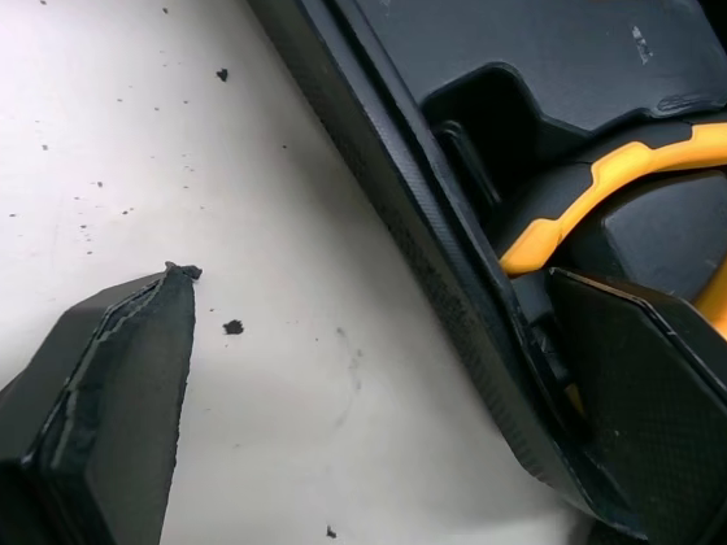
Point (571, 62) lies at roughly 4 inches from the camera.
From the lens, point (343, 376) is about 4 inches away.
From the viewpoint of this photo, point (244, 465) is 4 inches away.
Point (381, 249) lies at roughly 4 inches from the camera.
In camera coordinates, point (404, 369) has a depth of 4 inches.
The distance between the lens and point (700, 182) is 4 inches.
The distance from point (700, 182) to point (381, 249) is 3 inches.
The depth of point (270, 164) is 4 inches.
